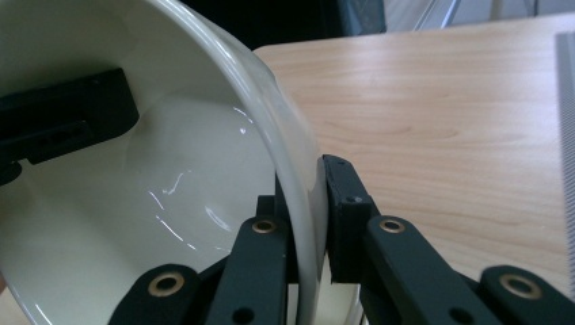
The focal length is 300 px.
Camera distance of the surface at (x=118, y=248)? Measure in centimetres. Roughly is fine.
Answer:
15cm
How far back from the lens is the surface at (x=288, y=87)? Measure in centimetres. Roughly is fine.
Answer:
45cm
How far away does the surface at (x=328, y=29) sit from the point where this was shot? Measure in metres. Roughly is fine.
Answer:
1.37m
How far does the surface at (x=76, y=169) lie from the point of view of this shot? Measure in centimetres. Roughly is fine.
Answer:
13cm
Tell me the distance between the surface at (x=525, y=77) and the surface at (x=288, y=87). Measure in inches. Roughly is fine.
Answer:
11in
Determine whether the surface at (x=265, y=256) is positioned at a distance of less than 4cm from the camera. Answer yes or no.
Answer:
no
